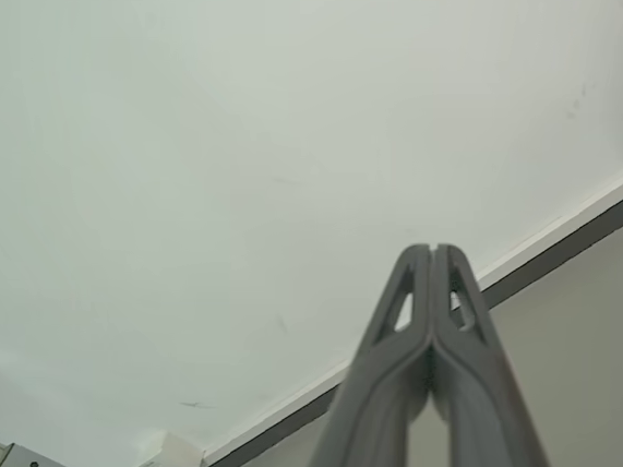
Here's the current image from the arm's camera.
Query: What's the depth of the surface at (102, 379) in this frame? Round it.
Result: Depth: 103cm.
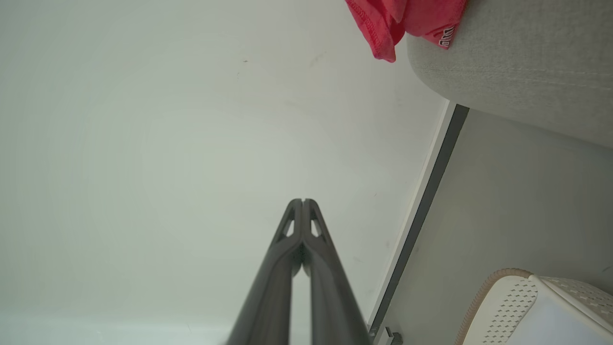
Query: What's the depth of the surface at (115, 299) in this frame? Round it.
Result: Depth: 88cm.
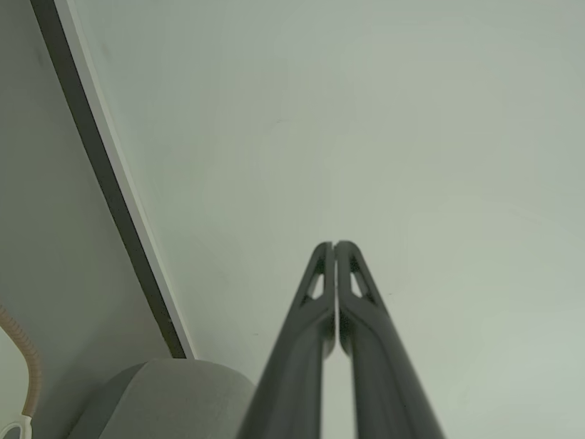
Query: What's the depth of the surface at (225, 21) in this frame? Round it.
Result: Depth: 56cm.
